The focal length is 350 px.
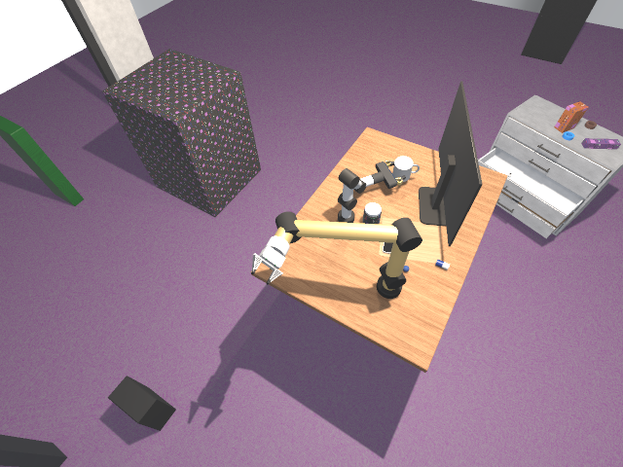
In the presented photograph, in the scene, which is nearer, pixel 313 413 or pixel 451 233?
pixel 451 233

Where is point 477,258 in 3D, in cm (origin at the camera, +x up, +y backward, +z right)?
(-16.6, -236.4, 111.0)

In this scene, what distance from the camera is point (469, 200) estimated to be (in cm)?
116.0

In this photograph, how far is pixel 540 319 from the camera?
2.105 meters

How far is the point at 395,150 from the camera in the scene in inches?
71.83

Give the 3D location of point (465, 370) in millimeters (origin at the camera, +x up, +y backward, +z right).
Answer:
(-756, -1954, 853)

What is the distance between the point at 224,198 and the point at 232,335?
1031mm

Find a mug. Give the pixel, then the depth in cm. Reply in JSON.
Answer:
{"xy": [404, 167], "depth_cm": 157.9}

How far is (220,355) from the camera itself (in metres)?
2.050

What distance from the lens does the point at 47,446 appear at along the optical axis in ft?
5.699

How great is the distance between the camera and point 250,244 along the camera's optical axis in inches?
98.24

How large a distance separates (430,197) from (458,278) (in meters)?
0.412

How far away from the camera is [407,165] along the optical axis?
62.34 inches

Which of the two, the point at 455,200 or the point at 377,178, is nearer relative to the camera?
the point at 455,200

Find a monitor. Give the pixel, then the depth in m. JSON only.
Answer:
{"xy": [455, 173], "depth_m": 1.360}

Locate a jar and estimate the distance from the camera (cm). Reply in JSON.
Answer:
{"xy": [372, 213], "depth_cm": 146.6}

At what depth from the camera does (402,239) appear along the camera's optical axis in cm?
104.3

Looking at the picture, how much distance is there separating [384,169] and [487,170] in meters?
0.531

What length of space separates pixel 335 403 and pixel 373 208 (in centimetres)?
109.3

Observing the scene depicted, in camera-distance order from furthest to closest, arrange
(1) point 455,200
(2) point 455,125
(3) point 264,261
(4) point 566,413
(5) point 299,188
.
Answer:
(5) point 299,188, (4) point 566,413, (2) point 455,125, (1) point 455,200, (3) point 264,261
